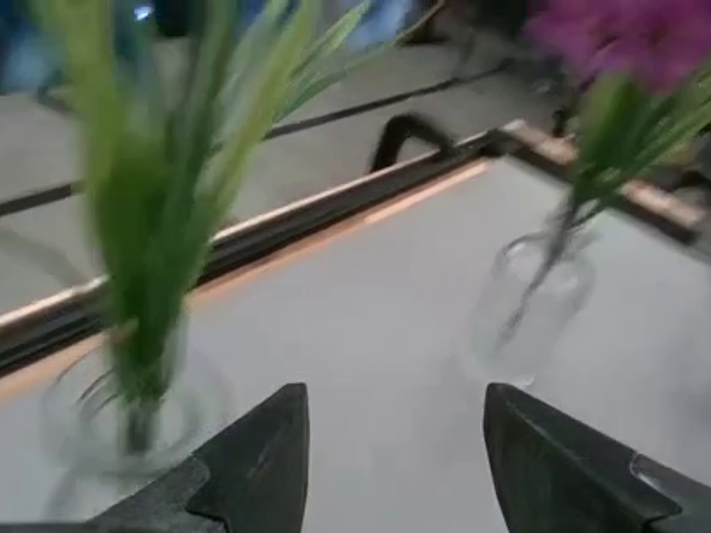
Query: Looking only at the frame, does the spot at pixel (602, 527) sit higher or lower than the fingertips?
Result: The spot at pixel (602, 527) is lower in the frame.
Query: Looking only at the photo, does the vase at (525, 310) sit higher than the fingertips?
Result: Yes.
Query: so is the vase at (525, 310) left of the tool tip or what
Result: no
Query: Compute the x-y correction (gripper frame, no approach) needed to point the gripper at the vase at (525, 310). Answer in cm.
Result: Move the gripper 10.7 cm right and 6.7 cm down.
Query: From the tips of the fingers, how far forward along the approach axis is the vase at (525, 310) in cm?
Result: Something like 25.1 cm.
